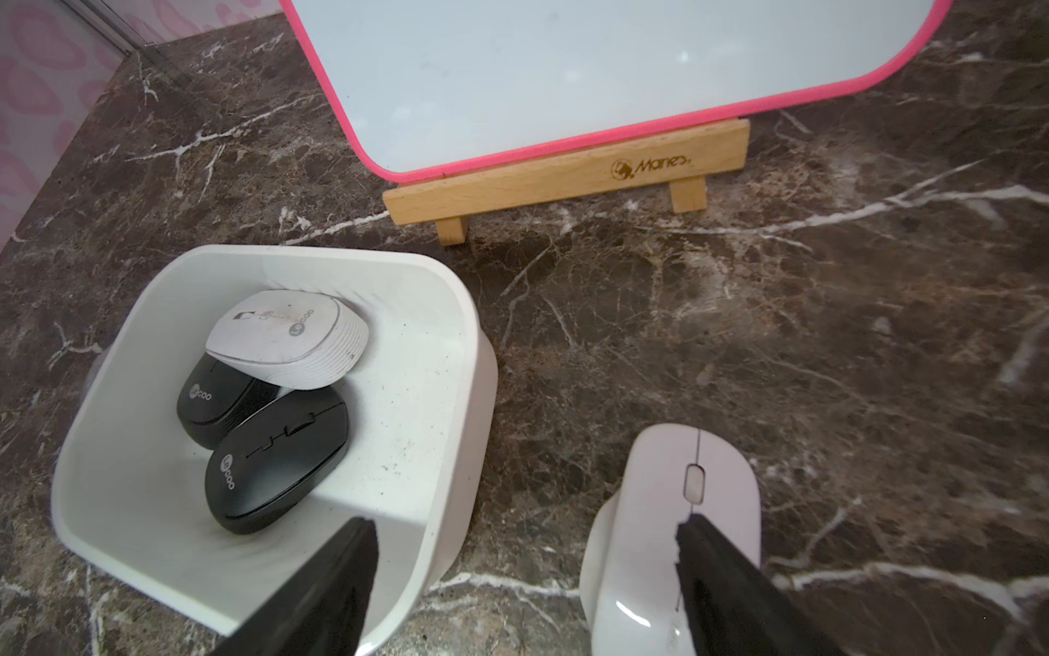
[request] Pick the farther one: the wooden stand seen at (679, 156) or the black mouse seen at (278, 454).
[reply] black mouse
[request] 10 centimetres wide hole, the black mouse seen at (278, 454) pass or not
Yes or no?
[reply] Yes
[request] Depth estimate for the larger white mouse seen at (686, 474), please. In centimetres, please. Digits only.
[reply] 16.1
